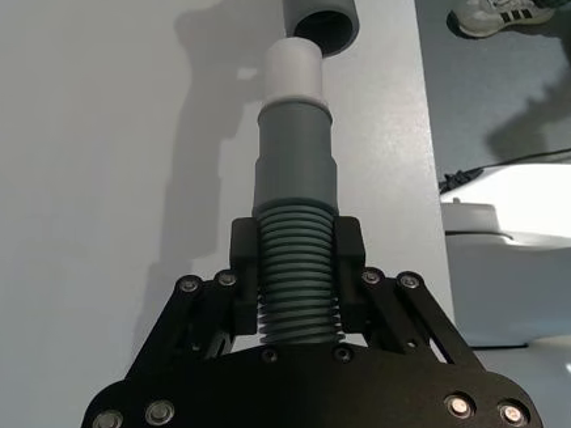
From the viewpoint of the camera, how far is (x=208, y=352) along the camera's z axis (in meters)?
0.141

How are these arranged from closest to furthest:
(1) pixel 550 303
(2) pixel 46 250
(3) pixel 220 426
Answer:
(3) pixel 220 426
(2) pixel 46 250
(1) pixel 550 303

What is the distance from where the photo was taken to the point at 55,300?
0.269 meters

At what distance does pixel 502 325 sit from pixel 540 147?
1.878 ft

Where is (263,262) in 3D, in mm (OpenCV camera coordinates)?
(-7, 15, 161)

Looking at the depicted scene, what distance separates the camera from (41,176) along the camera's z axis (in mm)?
282

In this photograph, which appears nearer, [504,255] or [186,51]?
[186,51]

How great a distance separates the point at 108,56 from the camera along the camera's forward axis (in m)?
0.301

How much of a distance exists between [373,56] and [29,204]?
22.3 centimetres

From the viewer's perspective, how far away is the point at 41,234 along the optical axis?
27.6 centimetres

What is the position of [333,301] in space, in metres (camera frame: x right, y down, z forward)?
(0.014, 0.026, 0.158)

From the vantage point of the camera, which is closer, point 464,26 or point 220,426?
point 220,426

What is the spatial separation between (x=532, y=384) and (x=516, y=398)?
66.3cm

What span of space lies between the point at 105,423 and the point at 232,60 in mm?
243

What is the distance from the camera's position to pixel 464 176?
0.868 metres

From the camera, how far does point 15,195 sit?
278mm

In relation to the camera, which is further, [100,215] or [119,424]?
[100,215]

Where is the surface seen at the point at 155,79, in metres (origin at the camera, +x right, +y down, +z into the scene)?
(-0.078, -0.081, 0.301)

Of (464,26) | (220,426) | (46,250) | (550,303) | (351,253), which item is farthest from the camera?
(464,26)

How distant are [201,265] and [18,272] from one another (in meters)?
0.095

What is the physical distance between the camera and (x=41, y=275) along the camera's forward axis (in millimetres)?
271

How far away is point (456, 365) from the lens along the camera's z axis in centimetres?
12.3

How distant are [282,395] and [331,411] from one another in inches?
0.44
